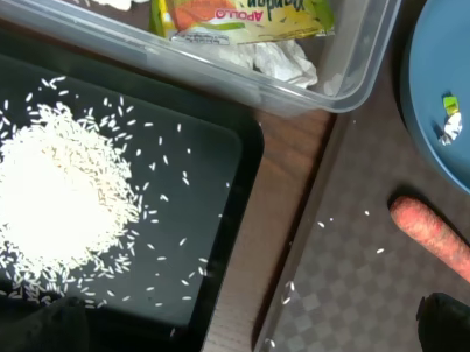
Question: Would a 0.061 metres advance of the TCP along its approach vector fall short of the black tray seen at (147, 337)? Reply YES or NO.
Answer: YES

Question: Tool tip moves 0.09 metres along its heading. Still short of the carrot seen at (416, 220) afterwards? Reply YES or NO.
Answer: YES

Question: The carrot sideways from the fingers: how far?
Answer: 0.128 metres to the right

Question: What two moves in the plane perpendicular to the gripper's axis would put the TCP in line with the black tray seen at (147, 337)?
Answer: 0.077 metres to the left, 0.159 metres down

